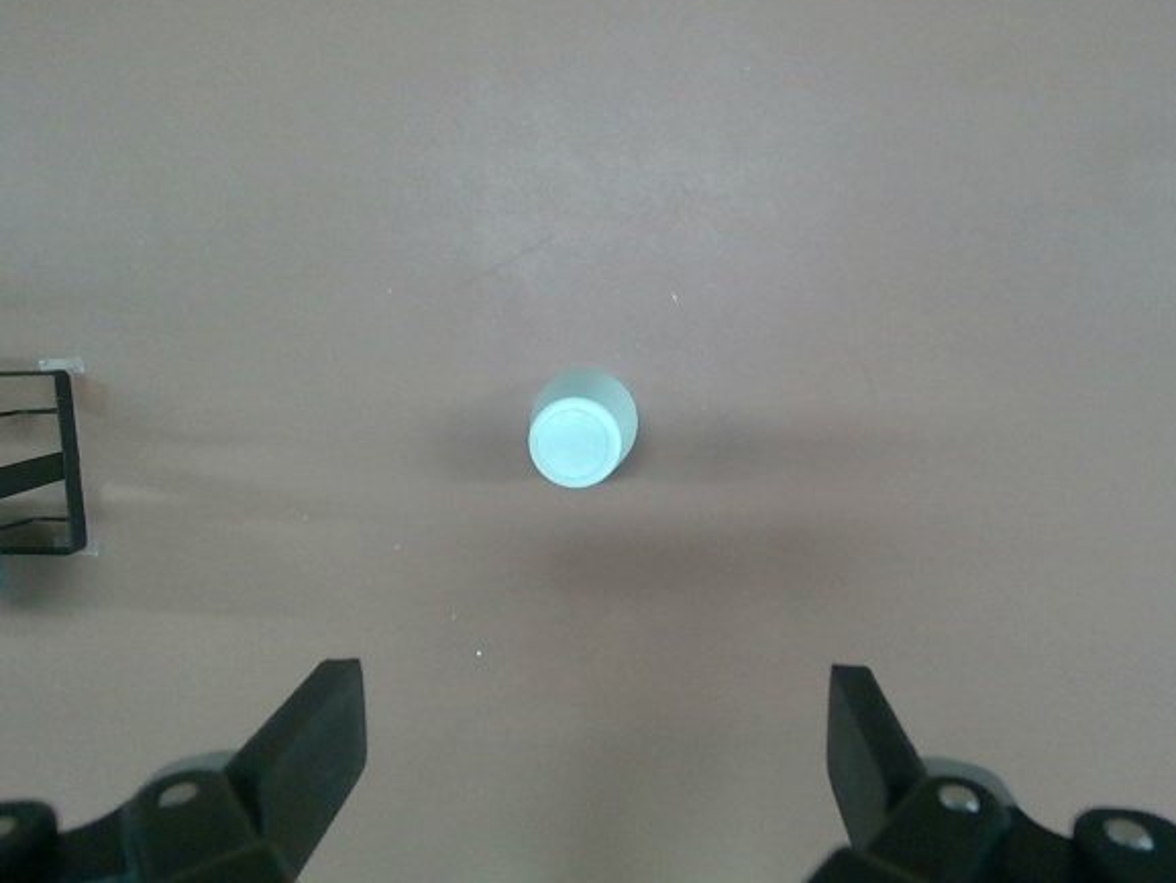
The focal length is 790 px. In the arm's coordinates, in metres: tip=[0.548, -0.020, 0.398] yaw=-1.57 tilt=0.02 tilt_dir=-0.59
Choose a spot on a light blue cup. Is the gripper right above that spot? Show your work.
Light blue cup: pixel (585, 414)
Where the gripper would land: (631, 429)
Gap right in the image: about -0.026 m
Gap up in the image: about 0.017 m
Image right, in the arm's axes = (cos(yaw), sin(yaw)) = (cos(-1.57), sin(-1.57)) = (0.001, -1.000)
Image up, in the arm's axes = (-sin(yaw), cos(yaw)) = (1.000, 0.001)
Move = gap right * image right + gap up * image up = -0.026 * (0.001, -1.000) + 0.017 * (1.000, 0.001) = (0.017, 0.026) m
New position = tip + move = (0.548, -0.020) + (0.017, 0.026) = (0.565, 0.006) m
Length of the move = sqrt(0.017^2 + 0.026^2) = 0.031 m
Lined up (within 0.02 m)? 0.031 >= 0.02, so no
